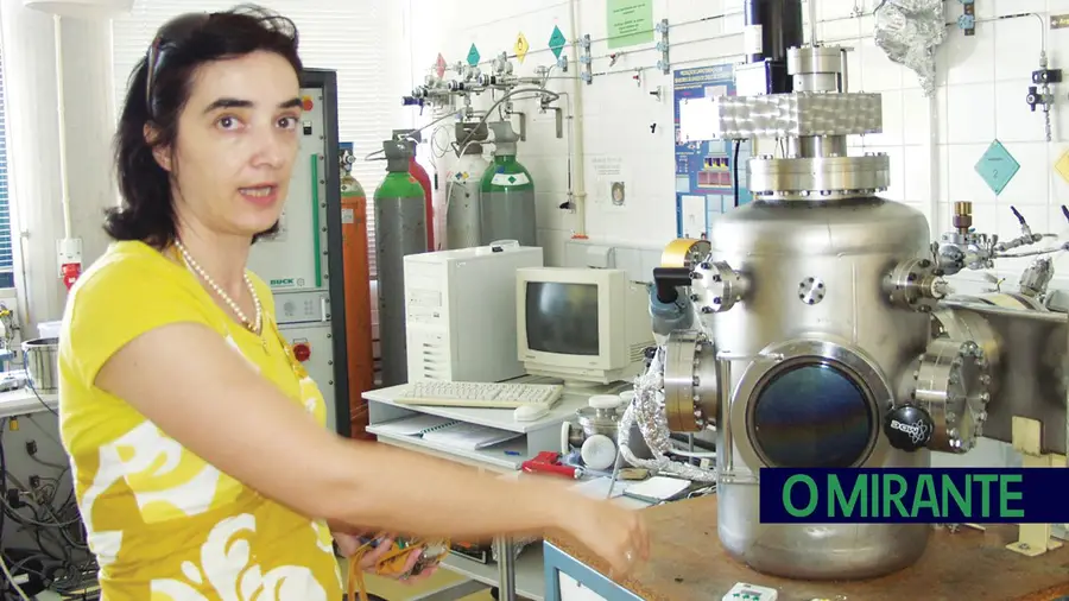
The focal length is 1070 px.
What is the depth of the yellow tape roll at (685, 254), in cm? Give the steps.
Edge pixels: (662, 251), (709, 252)
Physical size ~ 6.6 cm
Size in the image = sqrt((709 - 662)**2 + (252 - 251)**2) = 47 px
Distance from the camera = focal length * physical size / size in the image = 1070 * 6.6 / 47 = 150.3 cm
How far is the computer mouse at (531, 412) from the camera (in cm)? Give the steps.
Edge pixels: (513, 414), (549, 410)
Physical size ~ 9.9 cm
Size in the image = sqrt((549 - 513)**2 + (414 - 410)**2) = 36 px
Distance from the camera = focal length * physical size / size in the image = 1070 * 9.9 / 36 = 294.2 cm
